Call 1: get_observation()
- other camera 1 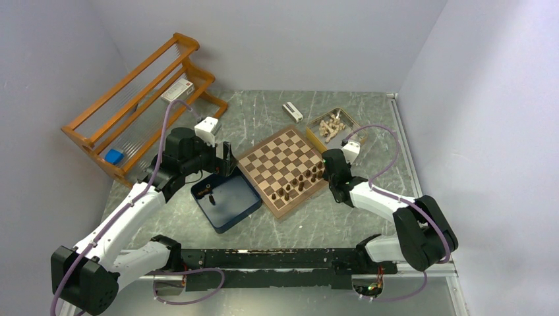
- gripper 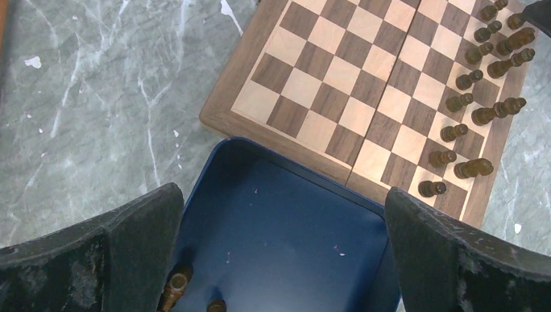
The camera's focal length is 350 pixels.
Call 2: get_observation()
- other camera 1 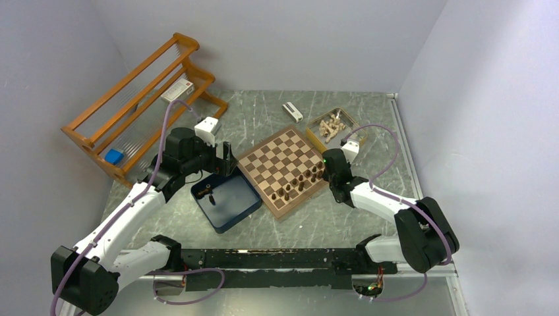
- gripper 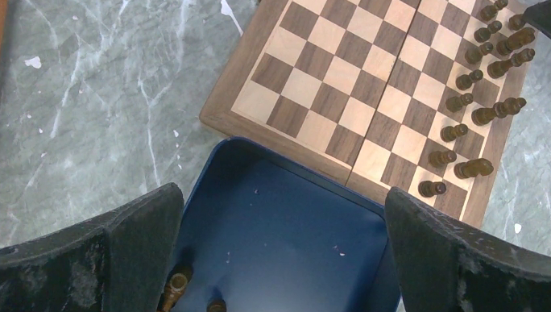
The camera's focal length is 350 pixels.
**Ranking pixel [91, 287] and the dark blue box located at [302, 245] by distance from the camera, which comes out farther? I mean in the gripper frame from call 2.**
the dark blue box located at [302, 245]

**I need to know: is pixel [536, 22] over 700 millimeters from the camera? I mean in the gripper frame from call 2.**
no

